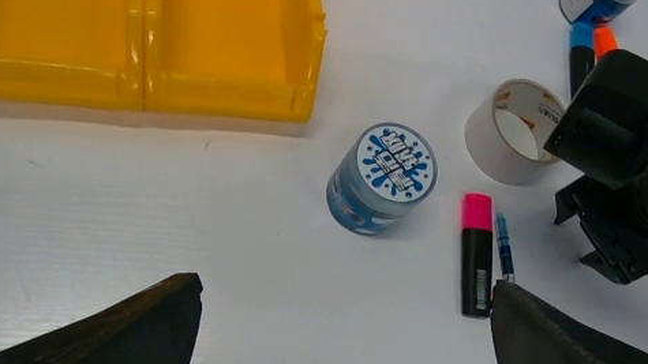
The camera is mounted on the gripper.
**Question:** How far do I need to slide sideways to line up with the teal pen?
**Answer:** Right: 0.126 m

**Question:** How far does the yellow tray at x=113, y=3 sit to either side of the jaws?
**Answer:** Left: 0.191 m

**Question:** Compute the lateral displacement of the pink-capped highlighter from the center of the fingertips.
**Answer:** Right: 0.100 m

**Question:** If we only count the gripper's forward direction, how far is the pink-capped highlighter from the fingertips?
**Answer:** 0.210 m

